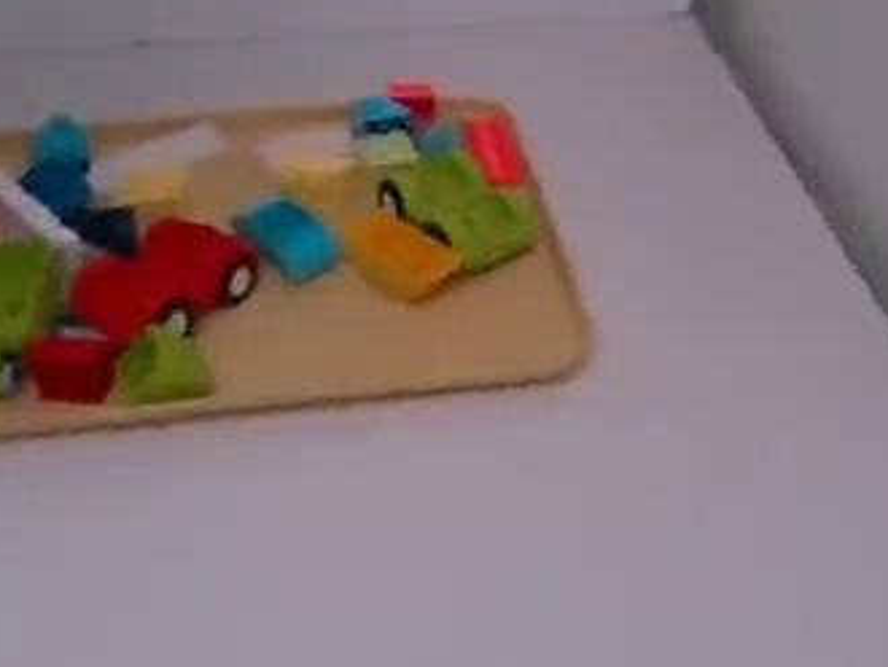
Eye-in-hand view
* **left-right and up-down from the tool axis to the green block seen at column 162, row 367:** left by 14.3 cm, down by 20.4 cm
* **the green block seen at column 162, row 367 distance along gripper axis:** 35.8 cm
